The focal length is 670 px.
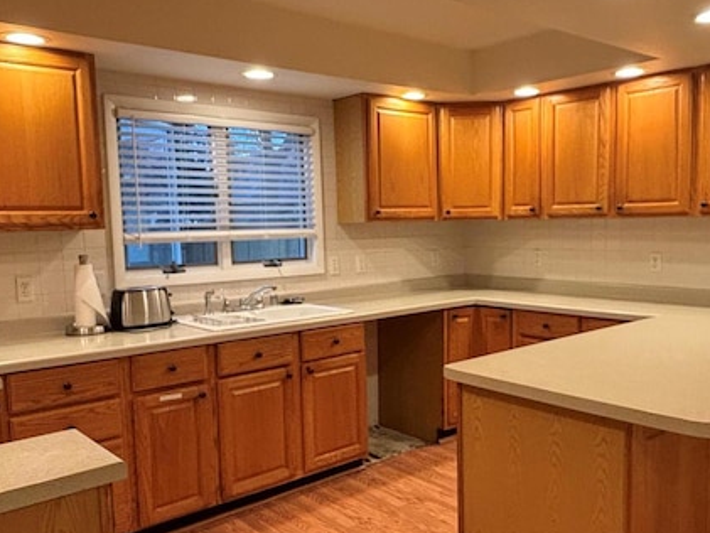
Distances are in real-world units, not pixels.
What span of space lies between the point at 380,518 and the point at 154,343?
129cm

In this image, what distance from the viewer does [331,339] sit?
3.49m

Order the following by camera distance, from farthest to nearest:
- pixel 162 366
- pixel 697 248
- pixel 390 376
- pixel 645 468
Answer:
pixel 390 376
pixel 697 248
pixel 162 366
pixel 645 468

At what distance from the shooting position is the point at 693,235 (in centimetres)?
365

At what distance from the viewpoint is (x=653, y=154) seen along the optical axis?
3.49 m

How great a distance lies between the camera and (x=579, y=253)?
13.8ft

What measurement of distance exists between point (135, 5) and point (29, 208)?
0.92 meters

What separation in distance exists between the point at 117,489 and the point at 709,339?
8.14ft

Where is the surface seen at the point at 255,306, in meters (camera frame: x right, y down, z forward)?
(-0.55, 0.22, 3.77)

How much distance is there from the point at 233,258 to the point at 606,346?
2149 millimetres

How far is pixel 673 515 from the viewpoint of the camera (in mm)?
1947

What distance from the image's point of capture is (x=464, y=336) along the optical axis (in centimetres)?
408

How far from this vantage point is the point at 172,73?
11.0 feet

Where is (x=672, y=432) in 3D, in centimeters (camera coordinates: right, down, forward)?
(86, 45, 178)

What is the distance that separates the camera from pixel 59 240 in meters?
3.19

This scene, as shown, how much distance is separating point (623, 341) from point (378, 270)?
6.78 ft

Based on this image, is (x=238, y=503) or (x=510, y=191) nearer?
(x=238, y=503)

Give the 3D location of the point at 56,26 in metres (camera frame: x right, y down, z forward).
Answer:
(-1.10, -0.89, 2.58)

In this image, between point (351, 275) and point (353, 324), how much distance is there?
2.46 ft

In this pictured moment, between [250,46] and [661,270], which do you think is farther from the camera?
[661,270]

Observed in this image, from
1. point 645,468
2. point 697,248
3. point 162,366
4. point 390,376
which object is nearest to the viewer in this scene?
point 645,468

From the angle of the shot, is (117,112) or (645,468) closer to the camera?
(645,468)

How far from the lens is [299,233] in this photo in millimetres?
4072
